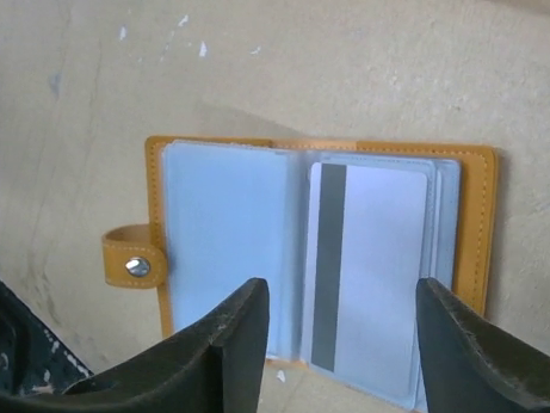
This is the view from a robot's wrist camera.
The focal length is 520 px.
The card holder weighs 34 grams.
Between the spot at pixel 23,381 and the spot at pixel 520,307, what's closest to the camera? Reply in plain English. Weighing the spot at pixel 23,381 against the spot at pixel 520,307 for camera distance, the nearer is the spot at pixel 520,307.
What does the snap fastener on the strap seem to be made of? Shiny metal
Give me the direct distance from the pale card at pixel 375,273 to the spot at pixel 23,381. Reply in plain English. The distance of the pale card at pixel 375,273 from the spot at pixel 23,381 is about 365 mm.
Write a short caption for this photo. An open card holder lies on a worn, pale surface in front of a robot gripper.
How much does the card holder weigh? The card holder weighs 34 grams.
which is nearer, the pale card at pixel 375,273 or the spot at pixel 500,63
Reply in plain English. For the pale card at pixel 375,273 versus the spot at pixel 500,63, closer to the camera is the spot at pixel 500,63.
So is the spot at pixel 393,363 further from the camera than 400 mm, would you say? No
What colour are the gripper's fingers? Black
